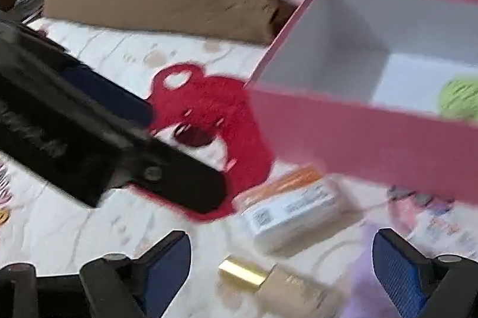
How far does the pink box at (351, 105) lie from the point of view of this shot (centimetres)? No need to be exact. It's 35cm away.
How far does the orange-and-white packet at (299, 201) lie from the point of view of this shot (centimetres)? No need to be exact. It's 40cm away.
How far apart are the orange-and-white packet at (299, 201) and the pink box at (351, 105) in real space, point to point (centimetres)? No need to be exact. Roughly 10cm.
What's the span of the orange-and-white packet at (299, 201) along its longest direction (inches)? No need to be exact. I'd say 3in.
